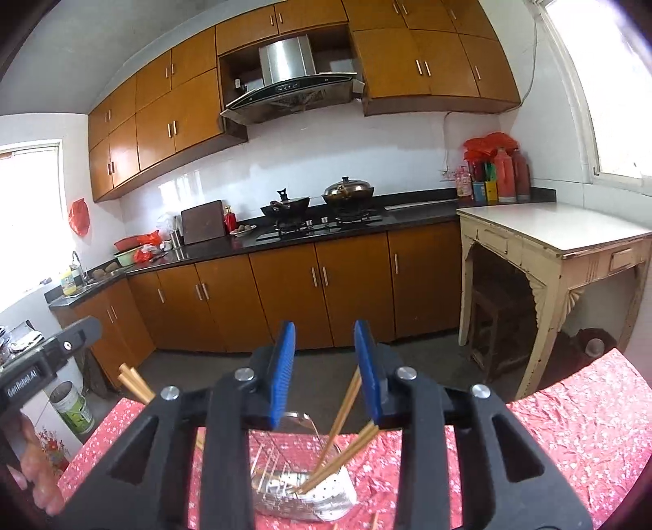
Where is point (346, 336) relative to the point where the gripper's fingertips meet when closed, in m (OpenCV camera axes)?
(0.125, 0.383, 1.323)

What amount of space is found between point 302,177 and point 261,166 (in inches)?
12.97

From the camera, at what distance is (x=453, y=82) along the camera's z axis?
1.07m

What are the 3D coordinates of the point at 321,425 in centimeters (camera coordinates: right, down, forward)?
(-1.5, 72.1, 97.4)

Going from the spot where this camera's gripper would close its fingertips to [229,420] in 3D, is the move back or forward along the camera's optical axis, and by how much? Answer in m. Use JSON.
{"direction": "back", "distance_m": 0.073}

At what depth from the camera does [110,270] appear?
1705mm

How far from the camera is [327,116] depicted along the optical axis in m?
1.56

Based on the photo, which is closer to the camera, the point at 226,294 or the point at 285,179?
the point at 226,294

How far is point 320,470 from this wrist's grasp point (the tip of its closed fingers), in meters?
0.17

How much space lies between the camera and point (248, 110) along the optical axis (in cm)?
130.4

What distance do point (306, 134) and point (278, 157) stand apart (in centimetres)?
26.0

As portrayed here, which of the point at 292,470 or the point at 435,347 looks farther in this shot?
the point at 435,347

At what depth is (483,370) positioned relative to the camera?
3.324 feet

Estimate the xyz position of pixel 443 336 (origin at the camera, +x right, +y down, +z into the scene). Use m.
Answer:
(0.750, 0.442, 1.414)

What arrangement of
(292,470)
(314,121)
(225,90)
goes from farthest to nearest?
(314,121)
(225,90)
(292,470)

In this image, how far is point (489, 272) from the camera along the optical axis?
3.761 ft

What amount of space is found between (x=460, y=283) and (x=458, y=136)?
1.11 meters

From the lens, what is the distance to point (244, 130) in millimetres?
1589

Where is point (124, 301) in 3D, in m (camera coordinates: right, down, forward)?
(-1.526, 0.268, 1.437)

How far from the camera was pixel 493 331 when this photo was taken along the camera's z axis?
34.67 inches

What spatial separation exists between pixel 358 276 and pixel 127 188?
218.3 centimetres

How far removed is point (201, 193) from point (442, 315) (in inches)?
78.18

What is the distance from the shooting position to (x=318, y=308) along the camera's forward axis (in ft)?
4.59

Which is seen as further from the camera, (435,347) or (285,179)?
(285,179)

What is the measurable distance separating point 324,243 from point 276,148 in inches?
36.02

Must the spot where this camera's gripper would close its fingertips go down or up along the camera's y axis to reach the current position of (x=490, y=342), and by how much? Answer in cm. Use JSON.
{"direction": "down", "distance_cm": 30.7}

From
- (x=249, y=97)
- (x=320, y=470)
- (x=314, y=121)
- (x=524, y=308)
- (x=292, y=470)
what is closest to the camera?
(x=320, y=470)
